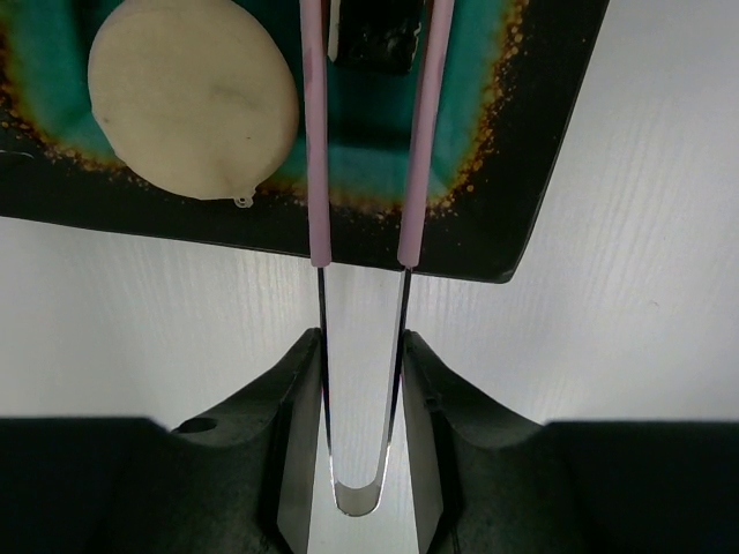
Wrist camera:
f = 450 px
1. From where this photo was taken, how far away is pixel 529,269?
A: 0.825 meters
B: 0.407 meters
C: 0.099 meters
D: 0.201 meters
D
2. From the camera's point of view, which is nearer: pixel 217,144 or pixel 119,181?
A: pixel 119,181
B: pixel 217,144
B
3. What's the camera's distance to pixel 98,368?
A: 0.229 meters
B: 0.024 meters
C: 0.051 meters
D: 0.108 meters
A
